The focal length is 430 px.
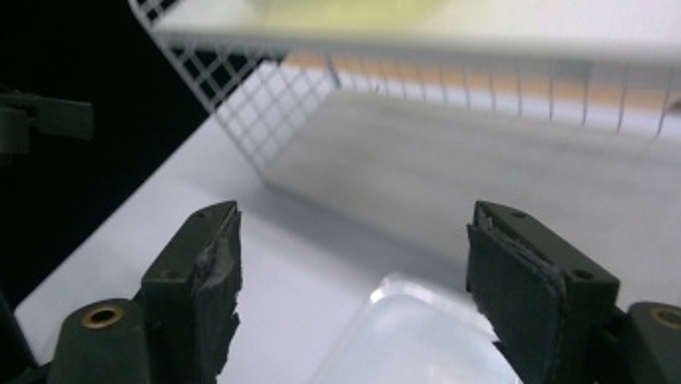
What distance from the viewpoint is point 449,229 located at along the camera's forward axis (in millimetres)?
346

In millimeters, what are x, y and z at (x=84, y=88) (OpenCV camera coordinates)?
(-649, -263, 1068)

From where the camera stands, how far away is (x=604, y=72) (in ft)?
0.48

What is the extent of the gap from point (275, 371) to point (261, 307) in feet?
0.21

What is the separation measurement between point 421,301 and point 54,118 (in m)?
0.27

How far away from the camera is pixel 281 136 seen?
54.0cm

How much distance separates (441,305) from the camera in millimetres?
253

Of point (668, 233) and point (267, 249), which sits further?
point (267, 249)

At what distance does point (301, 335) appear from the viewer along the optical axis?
35.3cm

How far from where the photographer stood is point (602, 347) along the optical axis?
0.06 meters

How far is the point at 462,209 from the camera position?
354 millimetres

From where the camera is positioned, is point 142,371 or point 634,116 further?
point 634,116

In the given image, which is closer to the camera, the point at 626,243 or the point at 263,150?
the point at 626,243

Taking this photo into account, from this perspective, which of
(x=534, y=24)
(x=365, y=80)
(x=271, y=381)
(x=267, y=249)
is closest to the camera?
(x=534, y=24)

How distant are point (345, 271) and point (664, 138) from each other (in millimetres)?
259

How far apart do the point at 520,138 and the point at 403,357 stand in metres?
0.23

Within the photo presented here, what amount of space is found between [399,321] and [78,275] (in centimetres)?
45.3

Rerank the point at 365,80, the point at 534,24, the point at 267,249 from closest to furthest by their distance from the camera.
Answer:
the point at 534,24 → the point at 267,249 → the point at 365,80

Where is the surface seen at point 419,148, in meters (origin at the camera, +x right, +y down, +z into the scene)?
(0.074, -0.041, 0.416)

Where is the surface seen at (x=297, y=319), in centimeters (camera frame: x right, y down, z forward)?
(-3.7, 10.9, 36.4)

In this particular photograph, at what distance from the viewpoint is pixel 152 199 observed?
1.865 feet

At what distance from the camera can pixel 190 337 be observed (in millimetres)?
73

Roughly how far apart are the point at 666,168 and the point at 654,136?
0.106 ft
